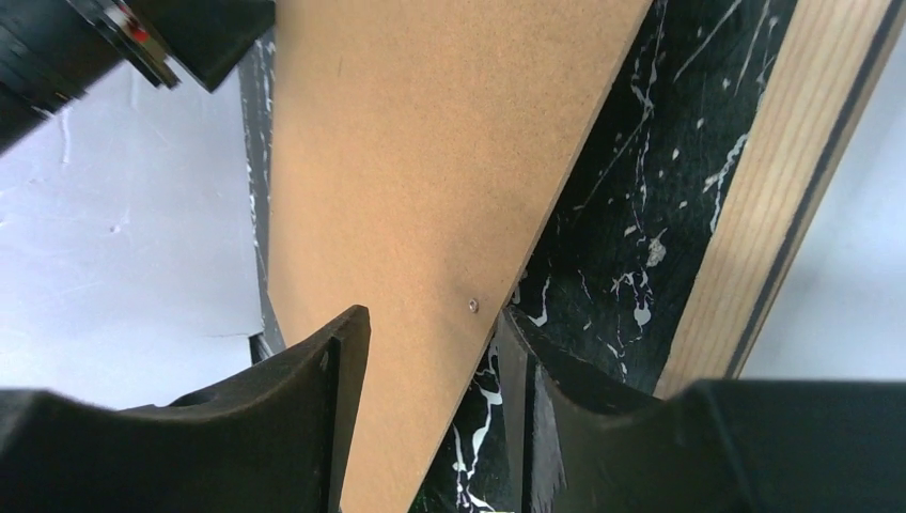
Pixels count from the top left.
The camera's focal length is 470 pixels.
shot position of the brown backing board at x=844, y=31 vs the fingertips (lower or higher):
higher
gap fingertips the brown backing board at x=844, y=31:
0.120 m
